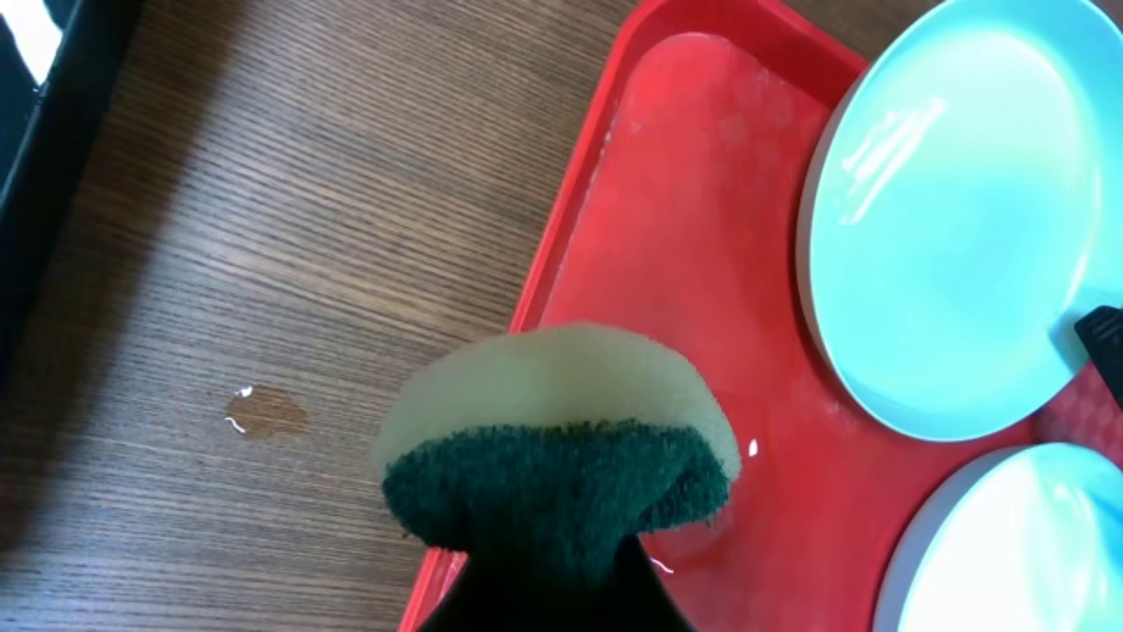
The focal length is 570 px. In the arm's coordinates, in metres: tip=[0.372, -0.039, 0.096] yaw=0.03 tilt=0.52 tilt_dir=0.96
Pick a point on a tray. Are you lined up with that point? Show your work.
Tray: pixel (664, 262)
Spot straight below the gripper: (458, 402)
Gap right in the picture ~ 0.078 m
Gap up in the picture ~ 0.050 m
Picture right, in the arm's axes = (cos(yaw), sin(yaw)) = (cos(0.03), sin(0.03)) = (1.000, 0.030)
Picture up, in the arm's axes = (-sin(yaw), cos(yaw)) = (-0.030, 1.000)
Move = gap right * picture right + gap up * picture up = 0.078 * (1.000, 0.030) + 0.050 * (-0.030, 1.000) = (0.076, 0.052) m
Goal = tip + move = (0.372, -0.039) + (0.076, 0.052) = (0.448, 0.013) m
Length of the move = sqrt(0.076**2 + 0.052**2) = 0.092 m
Lined up (within 0.02 m)? 0.092 >= 0.02, so no
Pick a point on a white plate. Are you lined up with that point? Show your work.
White plate: pixel (960, 213)
Spot straight below the gripper: (458, 402)
Gap right in the picture ~ 0.224 m
Gap up in the picture ~ 0.075 m
Picture right, in the arm's axes = (cos(yaw), sin(yaw)) = (cos(0.03), sin(0.03)) = (1.000, 0.030)
Picture up, in the arm's axes = (-sin(yaw), cos(yaw)) = (-0.030, 1.000)
Move = gap right * picture right + gap up * picture up = 0.224 * (1.000, 0.030) + 0.075 * (-0.030, 1.000) = (0.222, 0.082) m
Goal = tip + move = (0.372, -0.039) + (0.222, 0.082) = (0.594, 0.043) m
Length of the move = sqrt(0.222**2 + 0.082**2) = 0.237 m
Lined up (within 0.02 m)? 0.237 >= 0.02, so no
